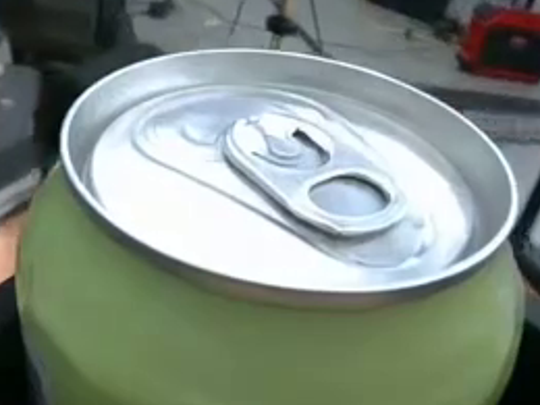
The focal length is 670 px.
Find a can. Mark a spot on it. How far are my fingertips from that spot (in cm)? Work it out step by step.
Where the fingertips would meet: at (257, 296), depth ≈ 10.9 cm
Can: at (268, 281), depth ≈ 6.3 cm
Forward = object depth - fingertip depth = 6.3 - 10.9 = -4.6 cm
Right of the fingertips ≈ -0.3 cm
Down from the fingertips ≈ -0.9 cm
Total distance = √(forward² + right² + down²) = √((-4.6)² + (-0.3)² + (-0.9)²) = 4.7 cm
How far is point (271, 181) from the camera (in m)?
0.076
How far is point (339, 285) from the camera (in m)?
0.066
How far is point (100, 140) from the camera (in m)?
0.084
